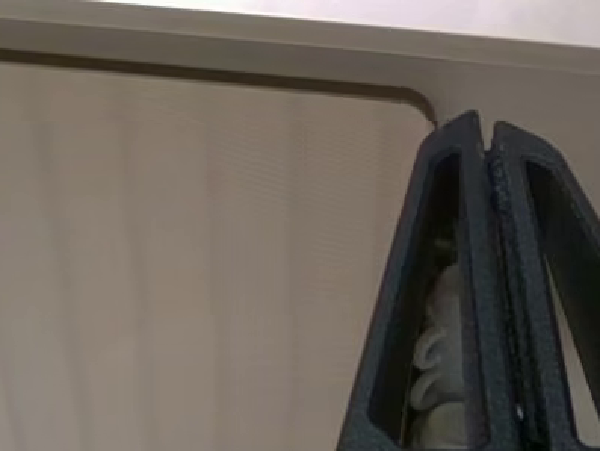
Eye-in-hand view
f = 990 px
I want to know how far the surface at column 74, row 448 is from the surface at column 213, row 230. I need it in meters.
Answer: About 0.210 m.
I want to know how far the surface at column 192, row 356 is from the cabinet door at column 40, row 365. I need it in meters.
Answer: About 0.096 m.
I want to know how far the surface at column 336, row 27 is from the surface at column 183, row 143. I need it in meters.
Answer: About 0.101 m.
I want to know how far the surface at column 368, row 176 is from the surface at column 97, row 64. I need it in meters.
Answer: About 0.146 m.
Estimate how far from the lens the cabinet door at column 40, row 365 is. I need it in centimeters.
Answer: About 62.5 cm.
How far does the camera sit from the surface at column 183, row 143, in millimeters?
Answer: About 514 mm.
